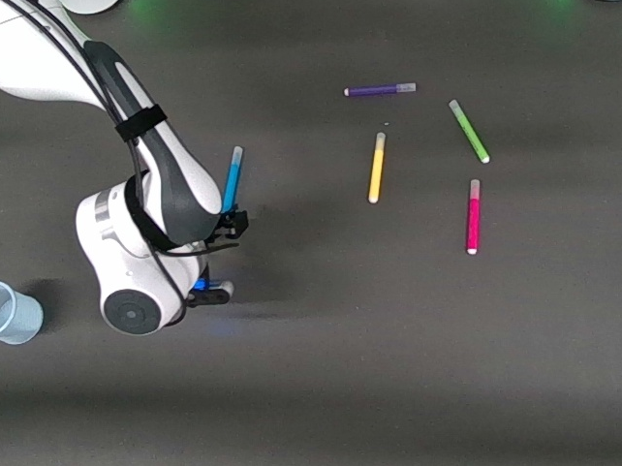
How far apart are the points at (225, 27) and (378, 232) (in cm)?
51.4
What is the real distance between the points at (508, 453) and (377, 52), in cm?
72.8
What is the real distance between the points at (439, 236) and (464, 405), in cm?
27.4
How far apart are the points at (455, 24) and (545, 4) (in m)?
0.18
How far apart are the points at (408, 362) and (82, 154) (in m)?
0.69
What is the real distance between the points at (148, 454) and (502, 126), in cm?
80.8
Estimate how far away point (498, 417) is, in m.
0.97
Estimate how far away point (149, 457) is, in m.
0.98
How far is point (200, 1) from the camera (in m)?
1.27
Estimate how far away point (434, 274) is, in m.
1.05
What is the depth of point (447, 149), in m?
1.14
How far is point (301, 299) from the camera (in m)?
1.05
